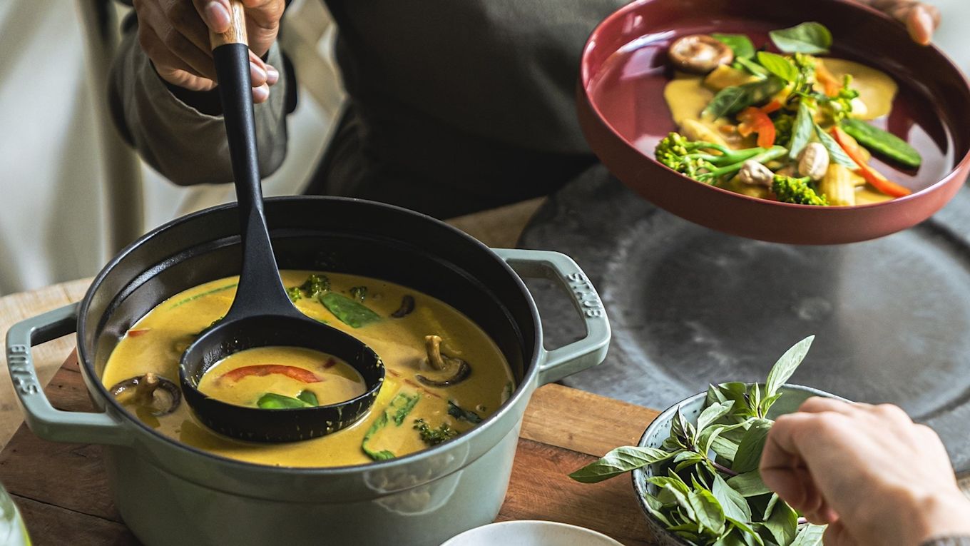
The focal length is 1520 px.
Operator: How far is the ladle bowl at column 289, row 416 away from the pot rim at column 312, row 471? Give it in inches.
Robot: 2.5 inches
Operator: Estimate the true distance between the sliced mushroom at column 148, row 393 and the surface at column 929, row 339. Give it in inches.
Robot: 20.1 inches
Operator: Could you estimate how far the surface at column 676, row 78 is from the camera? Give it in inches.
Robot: 43.0 inches
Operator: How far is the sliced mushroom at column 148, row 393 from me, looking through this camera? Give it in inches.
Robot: 30.7 inches
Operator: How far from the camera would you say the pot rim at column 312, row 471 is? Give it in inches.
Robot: 26.6 inches
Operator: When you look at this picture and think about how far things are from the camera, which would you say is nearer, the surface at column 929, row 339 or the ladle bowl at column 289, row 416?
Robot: the ladle bowl at column 289, row 416
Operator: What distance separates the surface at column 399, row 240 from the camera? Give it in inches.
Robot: 34.0 inches
